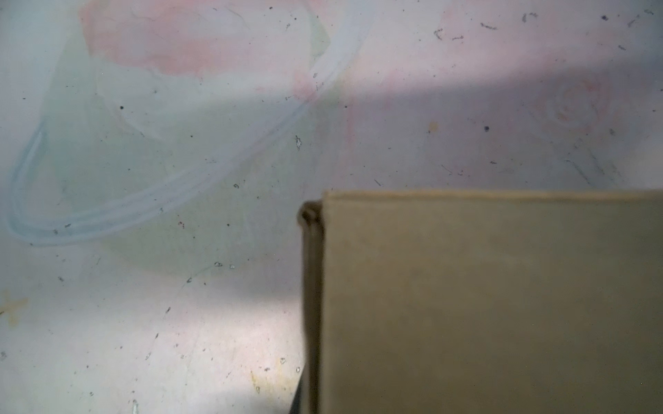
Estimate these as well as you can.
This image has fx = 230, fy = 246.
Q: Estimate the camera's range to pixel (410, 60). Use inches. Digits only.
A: 5.9
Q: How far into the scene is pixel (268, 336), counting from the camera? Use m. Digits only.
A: 0.149
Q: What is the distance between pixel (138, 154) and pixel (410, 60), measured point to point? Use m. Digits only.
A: 0.187
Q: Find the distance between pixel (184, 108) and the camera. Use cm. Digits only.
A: 15.4
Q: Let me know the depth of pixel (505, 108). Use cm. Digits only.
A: 14.6
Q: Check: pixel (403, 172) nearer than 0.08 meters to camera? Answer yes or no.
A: No.
